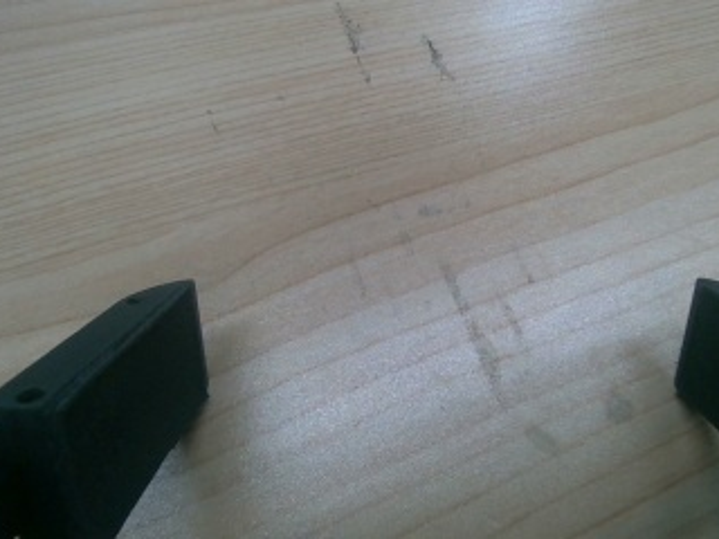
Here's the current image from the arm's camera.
(1) I'm trying to figure out if the surface at (583, 230) or the surface at (117, 385) is closer to the camera. Which?
Solution: Of the surface at (583, 230) and the surface at (117, 385), the shallower in depth is the surface at (117, 385).
(2) I'd like to know the distance between the surface at (542, 194) and the surface at (153, 176).
Solution: The estimated distance from the surface at (153, 176) to the surface at (542, 194) is 3.8 inches.
(3) Find which of the surface at (187, 165) and the surface at (221, 515) lies farther from the camera.
Solution: Comparing how far the surface at (187, 165) and the surface at (221, 515) are from the camera, the farther is the surface at (187, 165).
